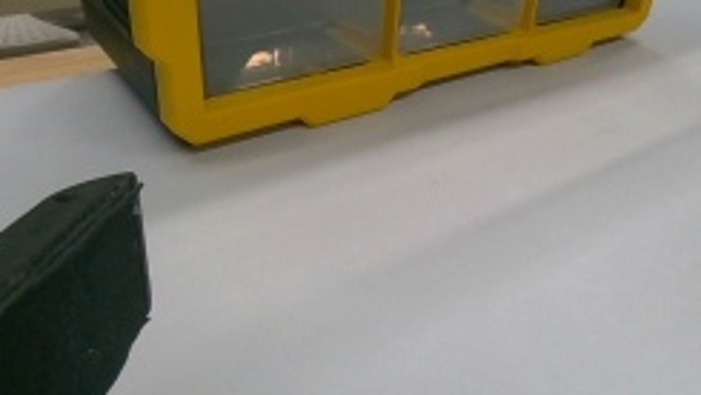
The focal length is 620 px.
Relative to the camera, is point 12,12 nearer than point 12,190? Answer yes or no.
no
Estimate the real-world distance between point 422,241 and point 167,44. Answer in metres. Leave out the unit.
0.139
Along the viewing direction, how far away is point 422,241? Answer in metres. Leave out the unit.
0.265
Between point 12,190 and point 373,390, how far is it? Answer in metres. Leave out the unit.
0.188
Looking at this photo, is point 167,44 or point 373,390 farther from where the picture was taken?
point 167,44
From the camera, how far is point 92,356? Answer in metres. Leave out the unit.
0.076
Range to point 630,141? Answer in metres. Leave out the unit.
0.347
